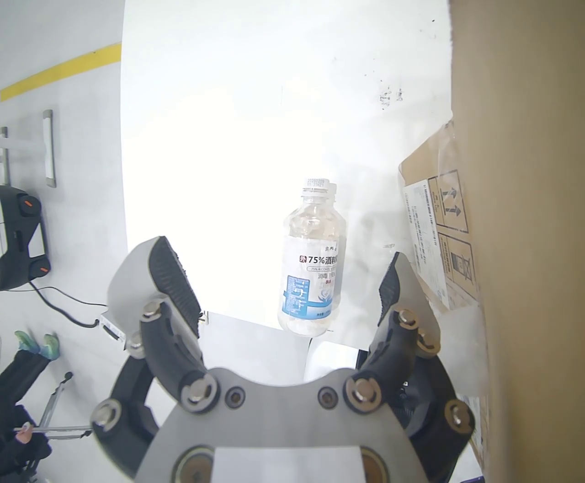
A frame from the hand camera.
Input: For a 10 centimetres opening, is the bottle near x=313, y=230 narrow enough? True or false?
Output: True
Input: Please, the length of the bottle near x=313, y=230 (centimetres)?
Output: 18 centimetres
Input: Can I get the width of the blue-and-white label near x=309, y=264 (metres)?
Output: 0.06 metres
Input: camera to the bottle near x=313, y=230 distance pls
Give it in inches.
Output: 9 inches
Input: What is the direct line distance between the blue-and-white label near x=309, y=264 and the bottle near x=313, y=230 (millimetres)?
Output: 35 millimetres
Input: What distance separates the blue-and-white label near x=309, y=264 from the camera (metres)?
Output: 0.23 metres
